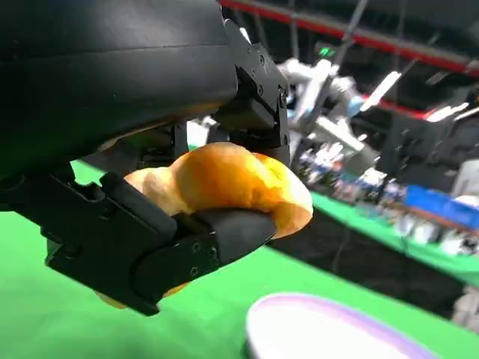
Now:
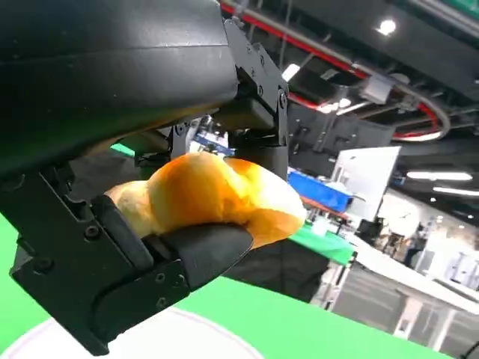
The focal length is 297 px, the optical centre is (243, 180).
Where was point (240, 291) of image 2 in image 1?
[380, 303]
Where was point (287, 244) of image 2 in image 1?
[411, 264]
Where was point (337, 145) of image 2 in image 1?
[456, 156]
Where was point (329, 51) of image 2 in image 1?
[437, 53]
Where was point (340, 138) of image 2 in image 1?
[461, 148]
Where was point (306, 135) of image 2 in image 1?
[416, 147]
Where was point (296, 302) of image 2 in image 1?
[441, 322]
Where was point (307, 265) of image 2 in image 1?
[436, 288]
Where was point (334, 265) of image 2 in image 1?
[474, 291]
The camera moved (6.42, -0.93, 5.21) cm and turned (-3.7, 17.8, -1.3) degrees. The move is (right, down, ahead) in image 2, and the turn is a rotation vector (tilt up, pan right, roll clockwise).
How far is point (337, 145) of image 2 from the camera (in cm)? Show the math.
In image 1: (456, 156)
Lens distortion: small
With the camera's turn undone = (456, 156) rotated by (3.7, -17.8, 1.3) degrees = (340, 145)
Parallax in x = 340 − 337 = 3 px, too small to triangulate
Depth by eye ≈ 232.4 cm
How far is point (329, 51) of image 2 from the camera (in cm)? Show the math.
In image 1: (437, 53)
Lens distortion: small
With the camera's turn undone = (437, 53) rotated by (3.7, -17.8, 1.3) degrees = (330, 52)
Parallax in x = 330 − 329 = 1 px, too small to triangulate
Depth by eye ≈ 403.9 cm
